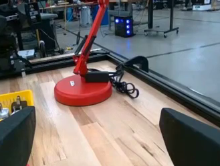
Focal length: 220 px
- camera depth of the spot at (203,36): 4.70 m
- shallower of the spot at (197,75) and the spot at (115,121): the spot at (115,121)
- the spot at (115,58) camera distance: 0.80 m
